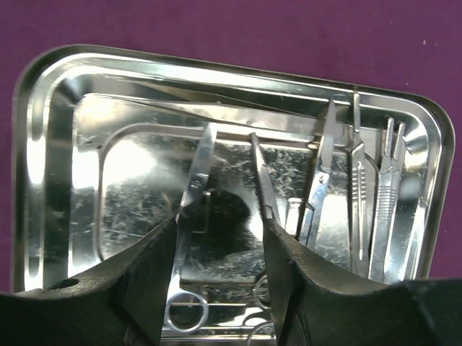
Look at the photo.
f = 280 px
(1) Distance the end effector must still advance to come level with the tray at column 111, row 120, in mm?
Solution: 42 millimeters
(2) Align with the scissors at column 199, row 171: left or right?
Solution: left
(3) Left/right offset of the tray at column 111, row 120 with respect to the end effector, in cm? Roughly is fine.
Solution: left: 6 centimeters
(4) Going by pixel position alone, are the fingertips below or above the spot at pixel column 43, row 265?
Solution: above
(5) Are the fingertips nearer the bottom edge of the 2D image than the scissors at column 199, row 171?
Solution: yes
